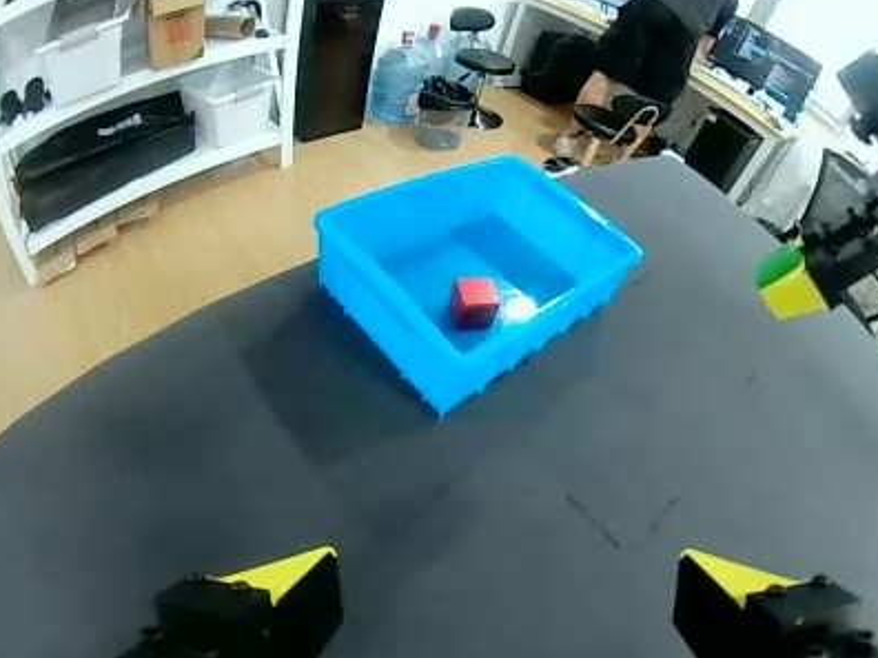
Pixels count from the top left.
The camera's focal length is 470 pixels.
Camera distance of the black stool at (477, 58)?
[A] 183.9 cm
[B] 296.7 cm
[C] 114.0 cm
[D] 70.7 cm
A
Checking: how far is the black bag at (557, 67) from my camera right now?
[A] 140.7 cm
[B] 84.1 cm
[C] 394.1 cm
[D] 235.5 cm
D
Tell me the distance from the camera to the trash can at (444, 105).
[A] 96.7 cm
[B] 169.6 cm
B
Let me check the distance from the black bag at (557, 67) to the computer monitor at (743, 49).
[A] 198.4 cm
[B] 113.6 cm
B
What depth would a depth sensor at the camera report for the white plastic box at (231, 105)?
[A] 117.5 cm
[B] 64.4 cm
A
